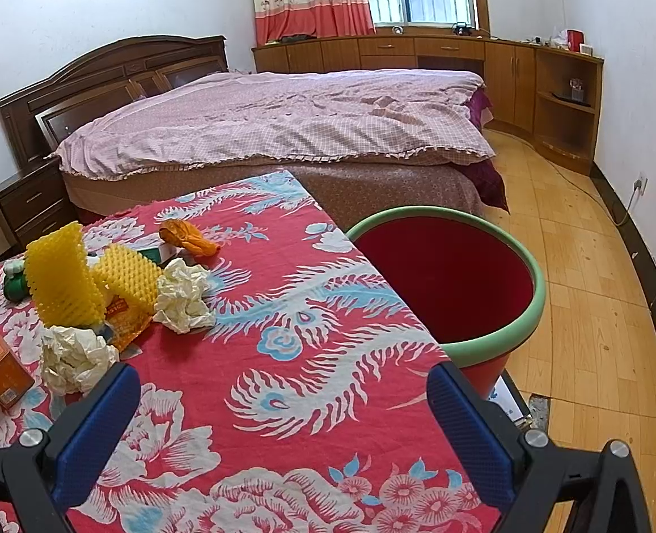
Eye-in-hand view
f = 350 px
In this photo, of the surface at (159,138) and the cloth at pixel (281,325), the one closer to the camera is the cloth at pixel (281,325).
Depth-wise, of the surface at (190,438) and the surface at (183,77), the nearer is the surface at (190,438).
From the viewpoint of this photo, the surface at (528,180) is 1.75m away.
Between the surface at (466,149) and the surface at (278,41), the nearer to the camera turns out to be the surface at (466,149).
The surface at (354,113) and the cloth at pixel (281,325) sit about 0.94m from each other.
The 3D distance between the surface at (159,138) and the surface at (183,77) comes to 1.58m.
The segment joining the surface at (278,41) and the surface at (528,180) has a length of 2.73m.
